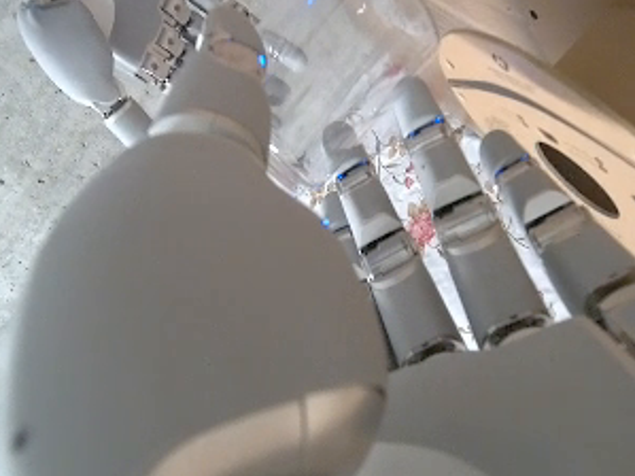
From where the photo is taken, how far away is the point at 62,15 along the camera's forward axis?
0.272 meters

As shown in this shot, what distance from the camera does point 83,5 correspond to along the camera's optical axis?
0.281 m

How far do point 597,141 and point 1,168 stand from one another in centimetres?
88.4

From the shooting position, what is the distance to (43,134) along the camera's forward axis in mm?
800

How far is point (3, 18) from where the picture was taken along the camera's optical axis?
682mm

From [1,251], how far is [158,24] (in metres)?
0.747

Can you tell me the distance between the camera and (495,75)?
21.7 centimetres

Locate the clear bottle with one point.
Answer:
(351, 5)

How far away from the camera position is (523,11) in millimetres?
304

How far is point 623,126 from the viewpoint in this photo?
156mm

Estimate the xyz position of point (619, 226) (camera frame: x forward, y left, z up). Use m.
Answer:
(0.248, -0.163, 0.006)

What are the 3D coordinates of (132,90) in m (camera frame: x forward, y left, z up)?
(0.814, 0.310, 0.229)

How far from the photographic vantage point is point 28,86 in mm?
747

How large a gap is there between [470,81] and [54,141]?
766 mm

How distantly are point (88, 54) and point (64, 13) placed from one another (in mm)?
22
